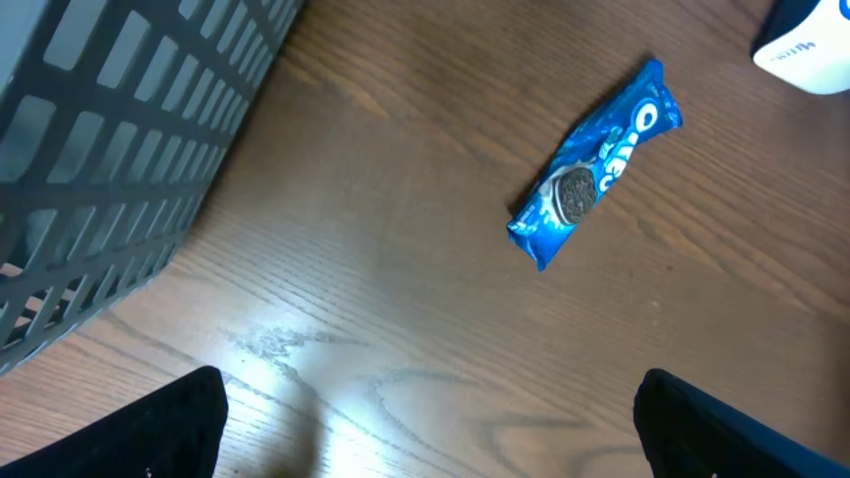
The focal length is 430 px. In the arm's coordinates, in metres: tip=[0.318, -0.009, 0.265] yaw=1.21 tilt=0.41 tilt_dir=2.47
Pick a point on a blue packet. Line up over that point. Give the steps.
Blue packet: at (639, 114)
Spot straight below the gripper: (382, 258)
Offset right in the picture: about 0.200 m
Offset up in the picture: about 0.119 m
Picture right, in the arm's axes = (cos(yaw), sin(yaw)) = (cos(1.21), sin(1.21)) = (0.353, 0.936)
Picture up, in the arm's axes = (-sin(yaw), cos(yaw)) = (-0.936, 0.353)
Move = offset right * picture right + offset up * picture up = 0.200 * (0.353, 0.936) + 0.119 * (-0.936, 0.353) = (-0.041, 0.229) m
Target = tip + move = (0.318, -0.009) + (-0.041, 0.229) = (0.277, 0.220) m
Distance to move = sqrt((-0.041)^2 + 0.229^2) = 0.233 m
Lined up before the move (within 0.02 m)? 0.233 >= 0.02, so no
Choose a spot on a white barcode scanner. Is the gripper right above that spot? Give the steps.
White barcode scanner: at (804, 44)
Spot straight below the gripper: (382, 258)
Offset right in the picture: about 0.342 m
Offset up in the picture: about 0.182 m
Picture right, in the arm's axes = (cos(yaw), sin(yaw)) = (cos(1.21), sin(1.21)) = (0.353, 0.936)
Picture up, in the arm's axes = (-sin(yaw), cos(yaw)) = (-0.936, 0.353)
Move = offset right * picture right + offset up * picture up = 0.342 * (0.353, 0.936) + 0.182 * (-0.936, 0.353) = (-0.050, 0.384) m
Target = tip + move = (0.318, -0.009) + (-0.050, 0.384) = (0.268, 0.375) m
Distance to move = sqrt((-0.050)^2 + 0.384^2) = 0.387 m
Lined up (within 0.02 m)? 0.387 >= 0.02, so no
